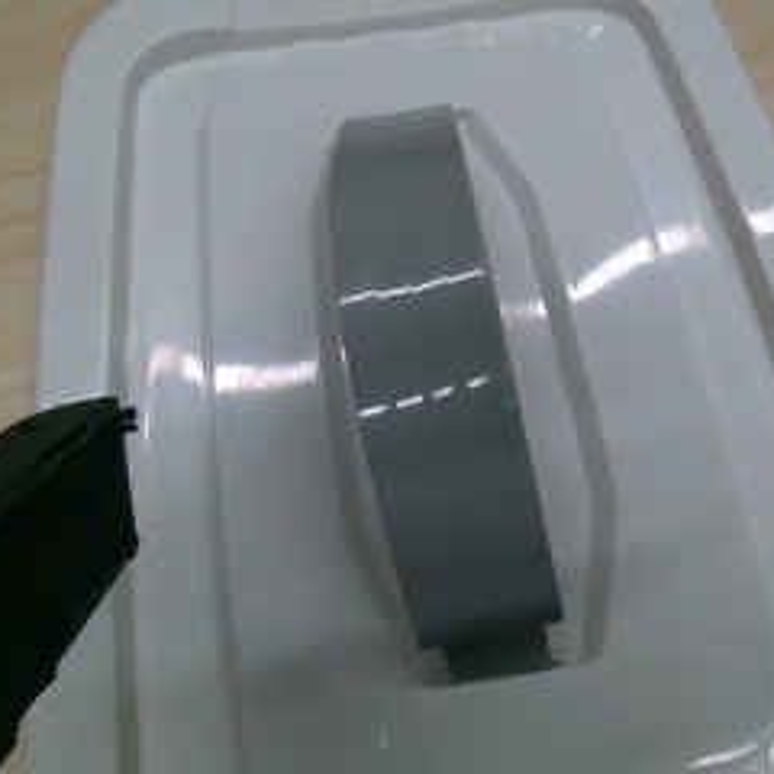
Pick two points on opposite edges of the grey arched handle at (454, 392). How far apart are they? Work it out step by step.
Actual size ~ 2.4 cm
Endpoints: (359, 412), (511, 381)
Size in the image = sqrt((511 - 359)**2 + (412 - 381)**2) = 155 px
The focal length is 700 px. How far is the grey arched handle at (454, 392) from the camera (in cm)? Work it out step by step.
Depth = focal length * actual size / size in the image = 700 * 2.4 / 155 = 10.8 cm
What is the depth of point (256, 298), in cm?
16.1
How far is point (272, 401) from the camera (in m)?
0.152
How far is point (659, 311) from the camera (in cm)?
15.9
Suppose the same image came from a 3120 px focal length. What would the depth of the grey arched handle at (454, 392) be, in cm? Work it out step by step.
Depth = focal length * actual size / size in the image = 3120 * 2.4 / 155 = 48.3 cm
